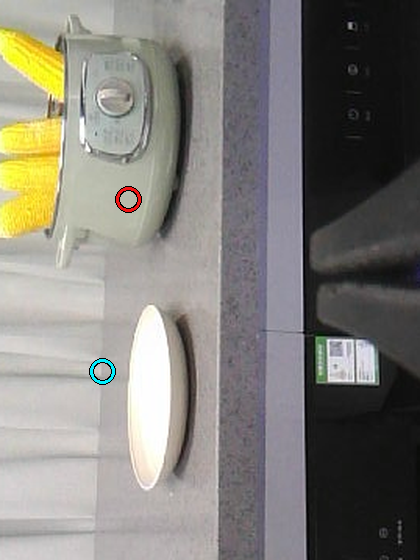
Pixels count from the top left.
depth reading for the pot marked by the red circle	81.9 cm
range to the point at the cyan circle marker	127.2 cm
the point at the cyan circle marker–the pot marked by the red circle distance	51.9 cm
